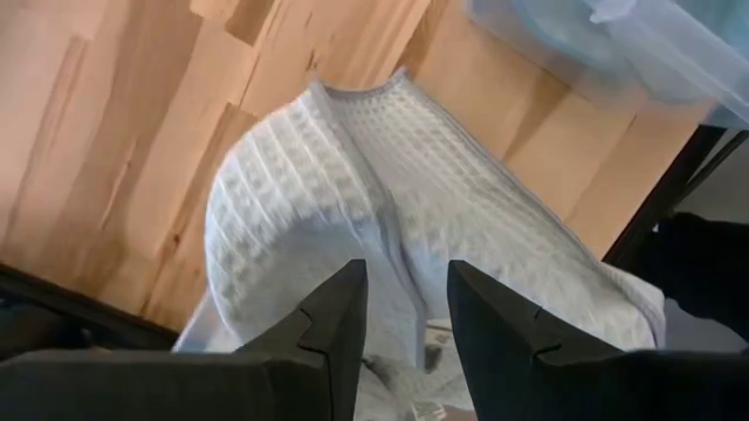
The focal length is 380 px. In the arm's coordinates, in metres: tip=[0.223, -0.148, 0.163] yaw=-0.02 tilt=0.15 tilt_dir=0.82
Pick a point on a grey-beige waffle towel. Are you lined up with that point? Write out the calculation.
Grey-beige waffle towel: pixel (350, 186)
Going straight down, the gripper lands at: (368, 182)
Offset right in the image: about -0.016 m
Offset up in the image: about 0.023 m
Image right, in the arm's axes = (cos(yaw), sin(yaw)) = (cos(-0.02), sin(-0.02)) = (1.000, -0.020)
Image up, in the arm's axes = (-sin(yaw), cos(yaw)) = (0.020, 1.000)
Move = offset right * image right + offset up * image up = -0.016 * (1.000, -0.020) + 0.023 * (0.020, 1.000) = (-0.016, 0.023) m
Target = tip + move = (0.223, -0.148) + (-0.016, 0.023) = (0.207, -0.125) m
Distance to move = sqrt((-0.016)^2 + 0.023^2) = 0.028 m
Lined up (within 0.02 m)? 0.028 >= 0.02, so no
